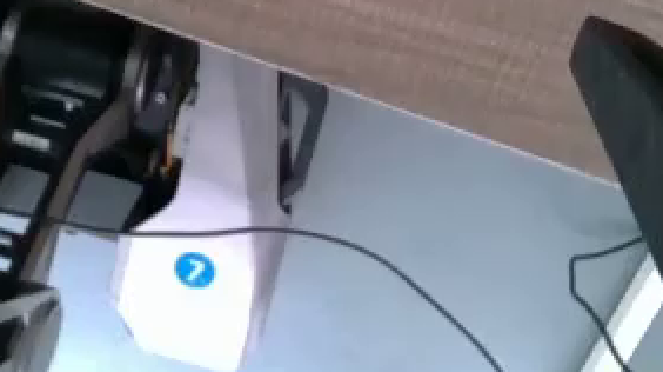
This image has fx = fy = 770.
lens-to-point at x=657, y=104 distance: 10.9 cm
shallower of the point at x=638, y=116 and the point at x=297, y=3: the point at x=638, y=116
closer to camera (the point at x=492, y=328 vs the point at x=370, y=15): the point at x=370, y=15
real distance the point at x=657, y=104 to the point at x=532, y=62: 15.0 cm
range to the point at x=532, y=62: 25.5 cm
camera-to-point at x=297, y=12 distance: 25.1 cm
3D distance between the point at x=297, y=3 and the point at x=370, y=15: 2.4 cm
